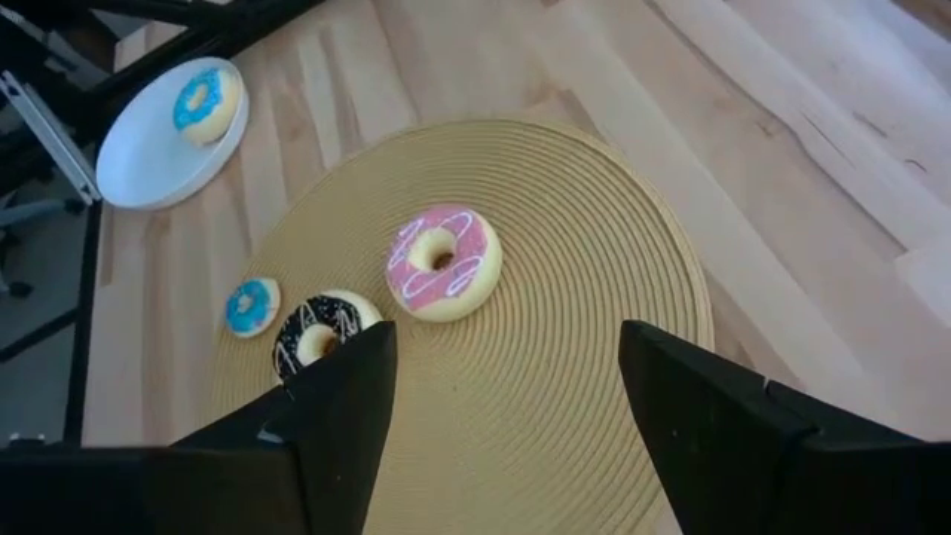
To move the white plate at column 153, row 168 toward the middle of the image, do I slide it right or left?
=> Right.
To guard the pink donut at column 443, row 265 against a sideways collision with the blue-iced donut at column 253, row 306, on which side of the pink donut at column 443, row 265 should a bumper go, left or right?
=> Left.
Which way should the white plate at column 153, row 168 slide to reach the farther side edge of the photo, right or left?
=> Right.
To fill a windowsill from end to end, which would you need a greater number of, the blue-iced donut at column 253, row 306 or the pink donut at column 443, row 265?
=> The blue-iced donut.
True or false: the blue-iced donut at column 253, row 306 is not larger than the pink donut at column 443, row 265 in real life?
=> True.
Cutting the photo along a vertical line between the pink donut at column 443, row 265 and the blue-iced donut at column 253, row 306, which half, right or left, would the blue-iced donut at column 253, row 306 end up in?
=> Left.
